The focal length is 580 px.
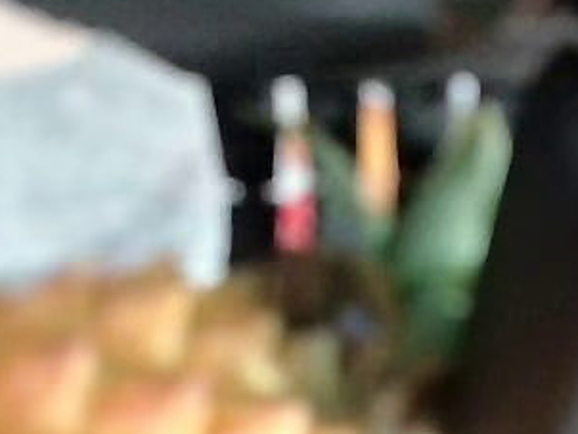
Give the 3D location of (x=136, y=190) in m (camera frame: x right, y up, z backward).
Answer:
(-0.168, 0.029, -0.694)

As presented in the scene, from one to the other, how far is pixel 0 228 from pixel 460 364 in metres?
0.592

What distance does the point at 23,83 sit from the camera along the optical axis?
55.0cm

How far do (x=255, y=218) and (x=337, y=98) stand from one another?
0.105 feet

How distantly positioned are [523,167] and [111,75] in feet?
1.925

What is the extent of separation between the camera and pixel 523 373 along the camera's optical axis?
66 millimetres

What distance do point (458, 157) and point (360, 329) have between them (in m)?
0.041

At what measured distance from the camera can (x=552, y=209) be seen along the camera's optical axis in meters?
0.058

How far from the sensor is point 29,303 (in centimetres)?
10.4

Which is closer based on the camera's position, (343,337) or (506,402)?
(506,402)

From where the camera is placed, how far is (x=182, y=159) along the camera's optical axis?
718mm

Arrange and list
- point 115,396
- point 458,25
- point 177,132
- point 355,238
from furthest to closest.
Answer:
1. point 177,132
2. point 355,238
3. point 115,396
4. point 458,25

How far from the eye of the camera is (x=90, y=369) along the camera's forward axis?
0.096 metres

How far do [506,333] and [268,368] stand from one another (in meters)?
0.047

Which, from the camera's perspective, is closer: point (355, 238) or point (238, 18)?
point (238, 18)

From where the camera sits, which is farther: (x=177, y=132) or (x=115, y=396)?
(x=177, y=132)

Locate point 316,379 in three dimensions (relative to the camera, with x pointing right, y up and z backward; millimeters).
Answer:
(5, -29, -102)

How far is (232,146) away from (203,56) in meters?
0.056

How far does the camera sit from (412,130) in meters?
0.125

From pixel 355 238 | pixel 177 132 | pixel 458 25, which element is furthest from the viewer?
pixel 177 132

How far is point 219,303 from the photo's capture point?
0.361 ft

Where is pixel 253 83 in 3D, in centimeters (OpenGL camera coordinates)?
(-0.4, 1.7, -7.8)

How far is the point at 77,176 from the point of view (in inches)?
24.90
